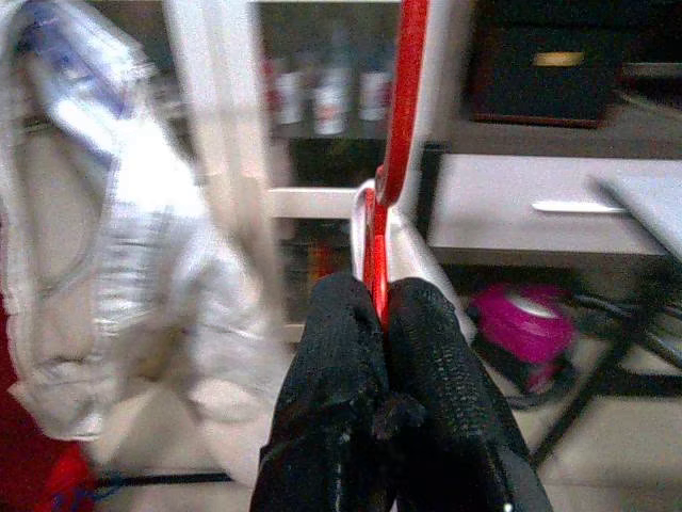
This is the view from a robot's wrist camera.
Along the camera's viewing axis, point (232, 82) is 707 mm out.
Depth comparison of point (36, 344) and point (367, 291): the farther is point (36, 344).
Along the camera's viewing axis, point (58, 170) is 375 mm out.
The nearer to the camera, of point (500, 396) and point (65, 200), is point (500, 396).
